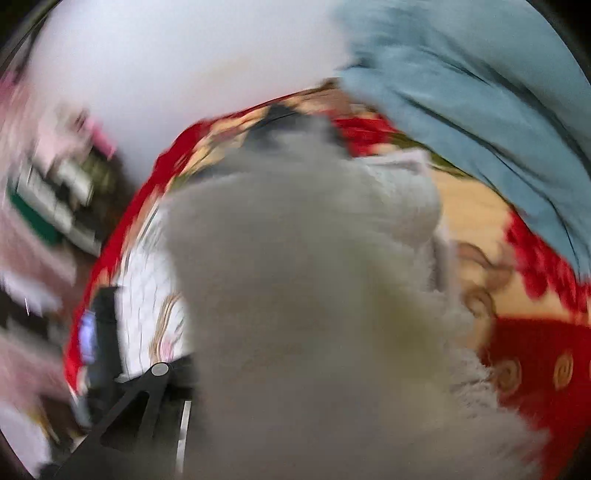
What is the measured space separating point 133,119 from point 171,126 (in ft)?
1.103

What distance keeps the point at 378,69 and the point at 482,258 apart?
0.471 meters

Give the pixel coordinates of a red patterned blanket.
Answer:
(535, 350)

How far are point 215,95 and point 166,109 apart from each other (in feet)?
1.187

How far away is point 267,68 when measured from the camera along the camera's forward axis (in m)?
0.795

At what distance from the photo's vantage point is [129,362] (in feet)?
0.914

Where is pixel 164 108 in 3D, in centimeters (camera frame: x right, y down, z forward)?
(-77.7, -85.7, 99.9)

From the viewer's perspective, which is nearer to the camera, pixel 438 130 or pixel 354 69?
pixel 438 130

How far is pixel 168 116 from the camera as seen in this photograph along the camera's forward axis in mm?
1054

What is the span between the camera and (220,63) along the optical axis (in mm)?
778

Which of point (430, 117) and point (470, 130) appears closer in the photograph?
point (470, 130)

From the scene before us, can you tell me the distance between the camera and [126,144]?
123.6cm

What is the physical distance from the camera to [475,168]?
0.867 feet

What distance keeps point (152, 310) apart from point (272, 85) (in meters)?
1.059

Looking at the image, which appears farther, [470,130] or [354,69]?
[354,69]

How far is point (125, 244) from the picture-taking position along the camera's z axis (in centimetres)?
52.4

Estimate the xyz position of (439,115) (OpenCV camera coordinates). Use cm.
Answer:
(26.7, -24.7, 29.6)

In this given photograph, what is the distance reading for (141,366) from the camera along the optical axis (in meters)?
0.267
